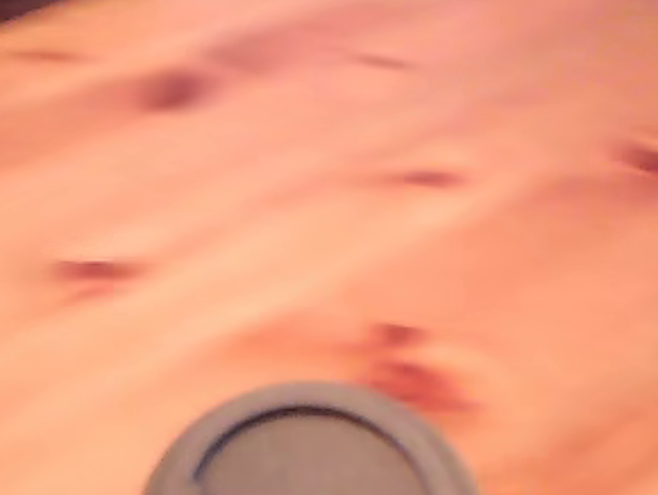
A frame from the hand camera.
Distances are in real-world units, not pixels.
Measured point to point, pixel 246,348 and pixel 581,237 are 16cm apart.
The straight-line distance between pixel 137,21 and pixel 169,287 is 22cm.
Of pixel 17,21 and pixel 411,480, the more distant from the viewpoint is pixel 17,21.
